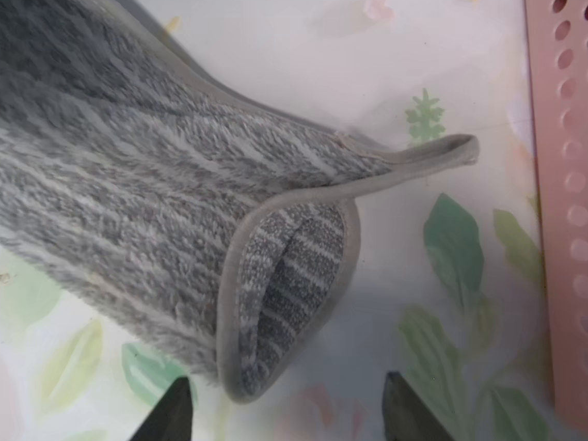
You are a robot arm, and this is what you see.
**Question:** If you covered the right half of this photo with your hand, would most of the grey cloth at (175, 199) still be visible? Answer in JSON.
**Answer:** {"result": "yes"}

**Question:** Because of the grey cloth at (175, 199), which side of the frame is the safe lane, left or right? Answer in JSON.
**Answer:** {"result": "right"}

